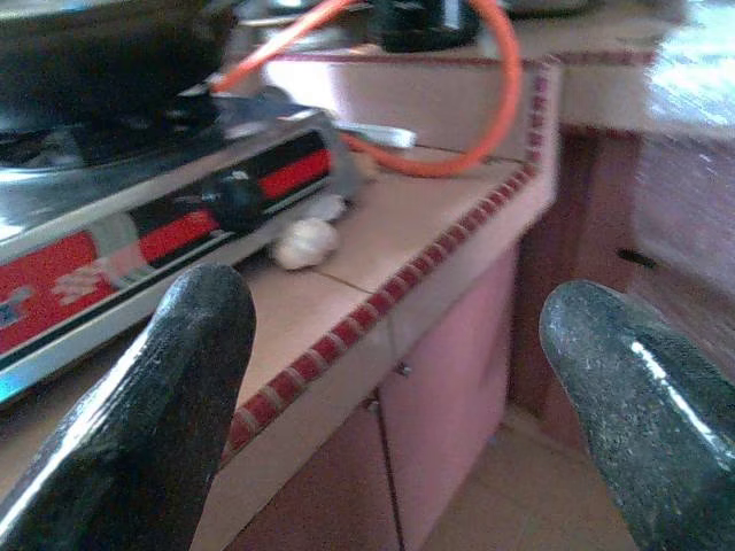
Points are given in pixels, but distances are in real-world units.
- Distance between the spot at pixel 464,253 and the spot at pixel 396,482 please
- Approximately 0.373 metres.
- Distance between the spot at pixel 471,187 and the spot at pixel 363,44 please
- Approximately 0.298 metres.
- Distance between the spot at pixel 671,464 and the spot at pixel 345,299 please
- Approximately 0.277 metres.
